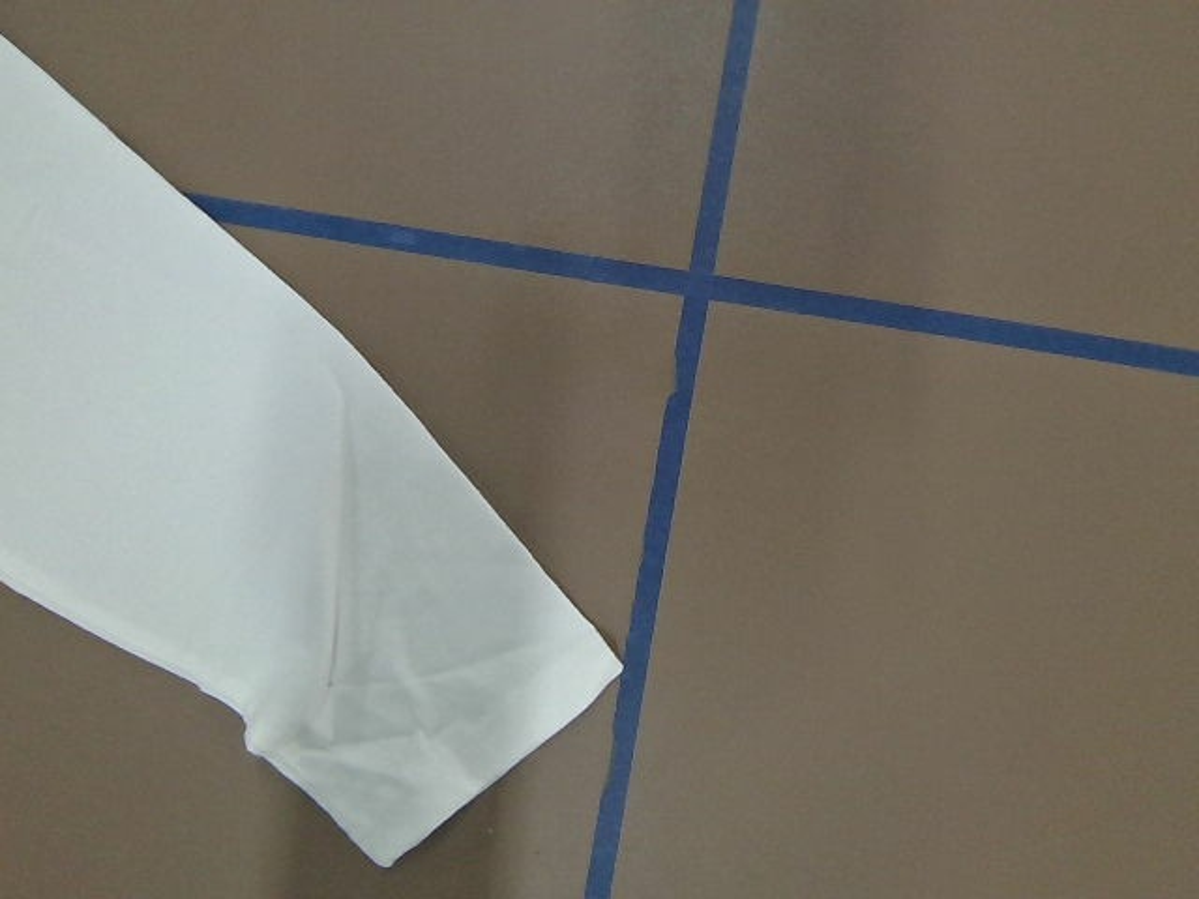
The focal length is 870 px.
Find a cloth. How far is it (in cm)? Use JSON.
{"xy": [227, 501], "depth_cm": 34.8}
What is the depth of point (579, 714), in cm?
34.4
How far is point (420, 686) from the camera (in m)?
0.342
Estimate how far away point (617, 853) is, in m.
0.341
